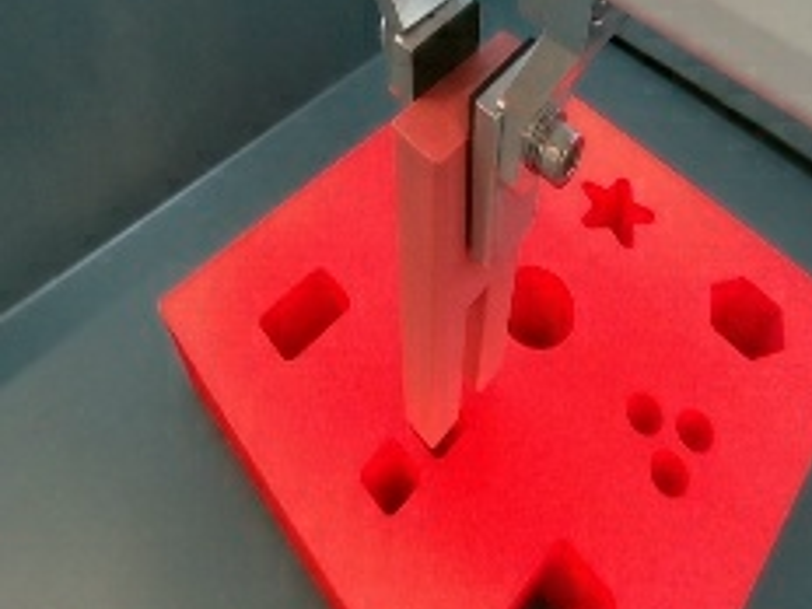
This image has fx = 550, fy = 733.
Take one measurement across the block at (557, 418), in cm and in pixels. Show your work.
Real size ≈ 23.3 cm
Edges: (328, 595), (775, 252)
Size in the image = sqrt((775 - 328)^2 + (595 - 252)^2) = 563 px
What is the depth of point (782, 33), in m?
0.062
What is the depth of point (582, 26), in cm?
9.6
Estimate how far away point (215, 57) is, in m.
0.329
